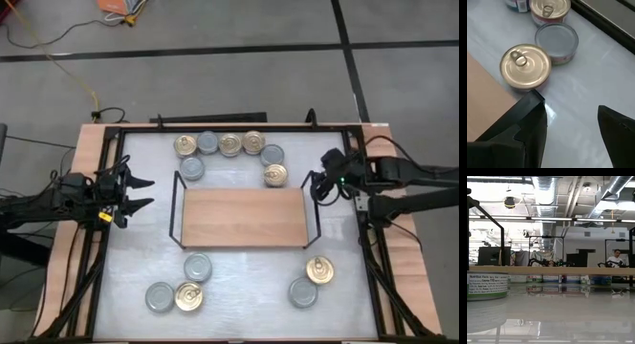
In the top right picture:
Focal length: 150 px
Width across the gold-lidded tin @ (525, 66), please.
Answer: 8.2 centimetres
